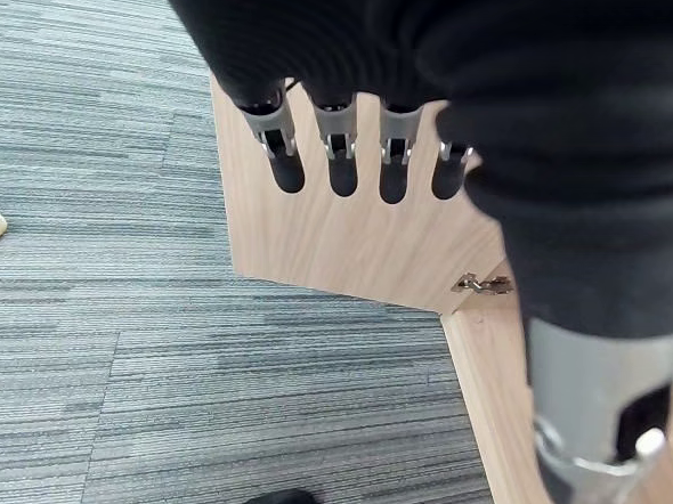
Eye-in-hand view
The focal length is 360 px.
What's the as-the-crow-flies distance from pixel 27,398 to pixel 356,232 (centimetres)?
Approx. 49.1 cm
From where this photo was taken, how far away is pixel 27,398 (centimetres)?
Approx. 48.1 cm
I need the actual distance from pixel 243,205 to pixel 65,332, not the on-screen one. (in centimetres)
Approx. 35.0 cm
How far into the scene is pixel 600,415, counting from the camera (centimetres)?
Approx. 6.4 cm
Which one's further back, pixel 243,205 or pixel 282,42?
Pixel 243,205
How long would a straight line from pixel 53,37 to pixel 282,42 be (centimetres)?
Approx. 124.8 cm
